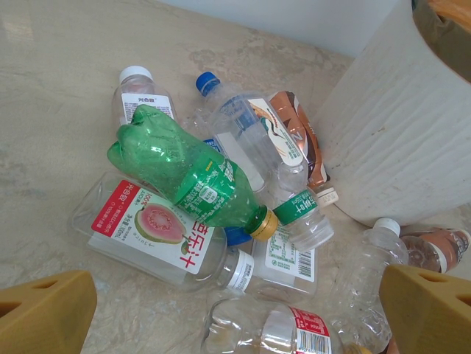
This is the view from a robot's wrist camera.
<question>A tool is carried from the crushed brown-labelled bottle at (306,134) straight over to the green bottle at (184,172). Does it head right or left in the picture?</question>
<answer>Left.</answer>
<question>Should I tell a person facing the camera to turn to their right from the crushed brown-labelled bottle at (306,134) to find the green bottle at (184,172)?</question>
<answer>Yes.</answer>
<question>To reach the guava-labelled bottle at (147,228) from the image centre, should the gripper move away from or towards the image's right edge?</question>
<answer>Away from.</answer>
<question>With equal real widths, which would appear wider in the image: the crushed brown-labelled bottle at (306,134) or the green bottle at (184,172)?</question>
<answer>The green bottle.</answer>
